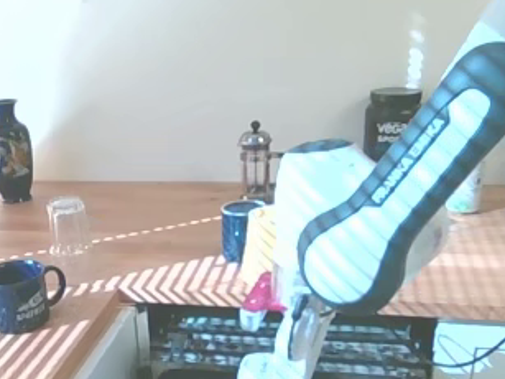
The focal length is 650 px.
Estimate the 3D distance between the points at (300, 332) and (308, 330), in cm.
0.9
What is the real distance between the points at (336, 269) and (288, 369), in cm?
16.0
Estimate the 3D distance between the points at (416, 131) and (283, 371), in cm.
28.8
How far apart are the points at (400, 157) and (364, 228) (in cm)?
6.5
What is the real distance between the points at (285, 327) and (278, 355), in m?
0.030
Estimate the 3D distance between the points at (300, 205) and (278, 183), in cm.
3.7
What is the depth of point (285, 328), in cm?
69.1
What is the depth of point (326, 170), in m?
0.655
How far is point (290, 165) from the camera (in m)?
0.676
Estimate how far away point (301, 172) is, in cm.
66.5
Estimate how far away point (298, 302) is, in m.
0.705
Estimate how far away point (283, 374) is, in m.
0.692
